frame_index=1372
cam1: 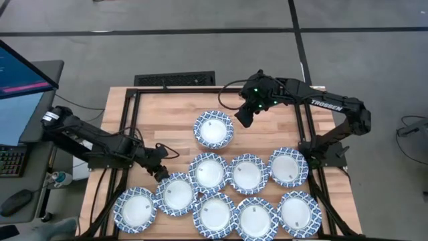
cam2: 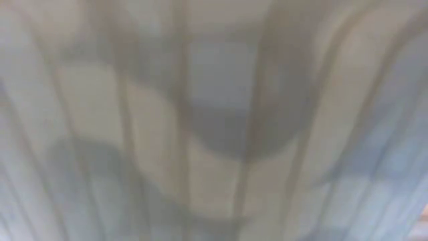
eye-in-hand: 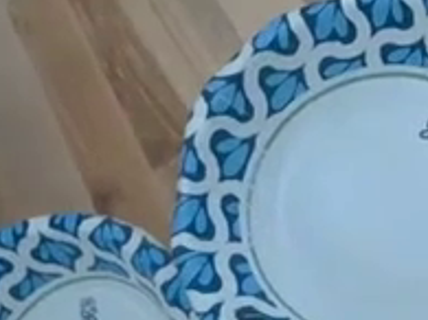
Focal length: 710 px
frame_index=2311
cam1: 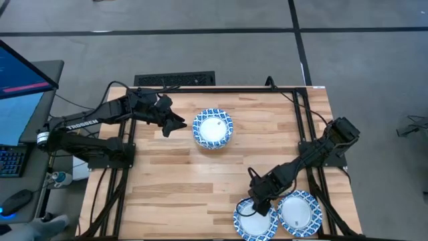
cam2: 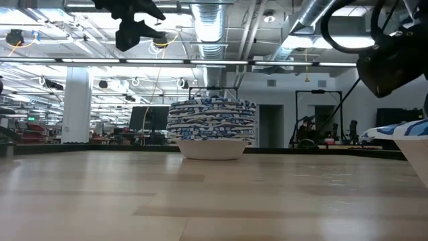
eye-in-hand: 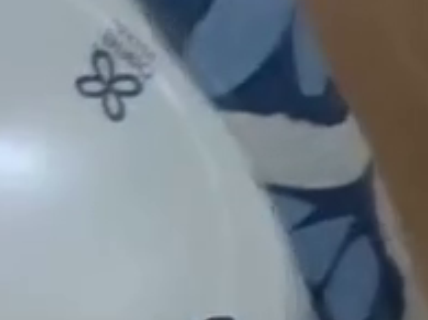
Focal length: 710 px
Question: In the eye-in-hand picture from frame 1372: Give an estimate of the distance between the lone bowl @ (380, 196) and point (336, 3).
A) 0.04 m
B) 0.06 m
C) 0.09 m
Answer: C) 0.09 m

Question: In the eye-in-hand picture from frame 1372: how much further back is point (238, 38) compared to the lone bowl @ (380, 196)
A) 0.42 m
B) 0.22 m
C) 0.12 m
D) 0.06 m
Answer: C) 0.12 m

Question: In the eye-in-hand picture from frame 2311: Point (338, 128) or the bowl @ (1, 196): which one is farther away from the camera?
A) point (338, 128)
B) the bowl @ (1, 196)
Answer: B) the bowl @ (1, 196)

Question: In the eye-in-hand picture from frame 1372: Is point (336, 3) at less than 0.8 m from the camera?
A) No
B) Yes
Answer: B) Yes

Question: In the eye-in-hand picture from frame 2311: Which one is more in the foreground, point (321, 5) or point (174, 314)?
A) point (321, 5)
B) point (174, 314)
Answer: A) point (321, 5)

